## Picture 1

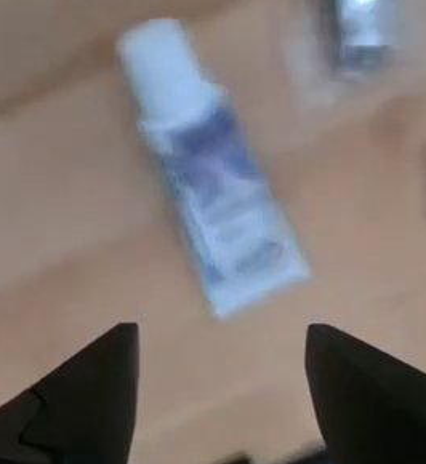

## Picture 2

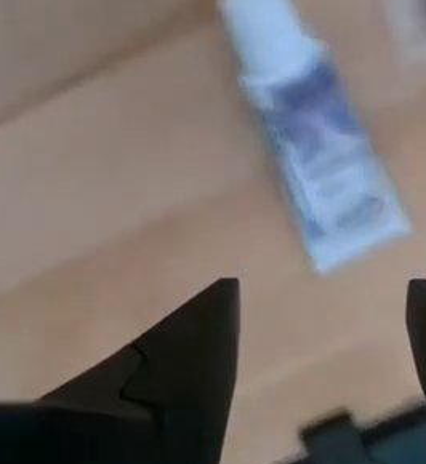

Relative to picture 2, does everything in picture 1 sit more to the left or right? Left.
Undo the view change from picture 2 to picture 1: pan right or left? Left.
